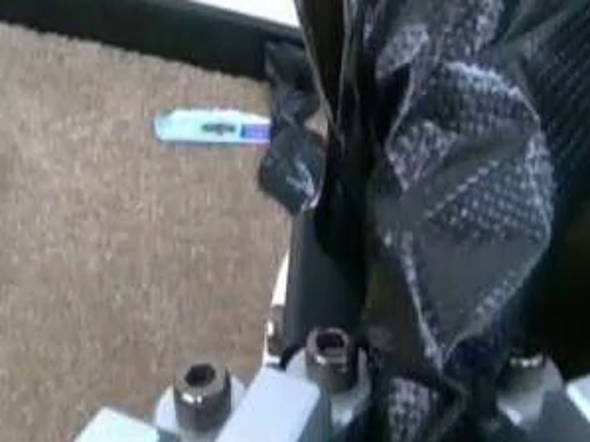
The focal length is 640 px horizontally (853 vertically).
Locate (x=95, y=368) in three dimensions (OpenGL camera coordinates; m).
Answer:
(-0.134, -0.075, -0.449)

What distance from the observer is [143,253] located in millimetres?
496

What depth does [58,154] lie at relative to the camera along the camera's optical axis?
506 millimetres

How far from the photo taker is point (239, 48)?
57.4cm

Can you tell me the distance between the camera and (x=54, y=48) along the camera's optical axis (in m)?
0.542

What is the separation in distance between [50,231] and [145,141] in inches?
3.83

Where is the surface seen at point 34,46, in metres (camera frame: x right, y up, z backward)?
(-0.213, 0.108, -0.537)

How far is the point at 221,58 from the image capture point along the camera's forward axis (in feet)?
1.897

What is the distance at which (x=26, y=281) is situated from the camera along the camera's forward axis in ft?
1.506

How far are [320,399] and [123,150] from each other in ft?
1.525

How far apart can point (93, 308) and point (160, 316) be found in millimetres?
47

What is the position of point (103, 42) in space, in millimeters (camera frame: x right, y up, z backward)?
(-162, 115, -557)

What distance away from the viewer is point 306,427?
0.268 feet

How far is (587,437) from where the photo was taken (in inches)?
3.00

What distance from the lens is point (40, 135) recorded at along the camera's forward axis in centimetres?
50.8
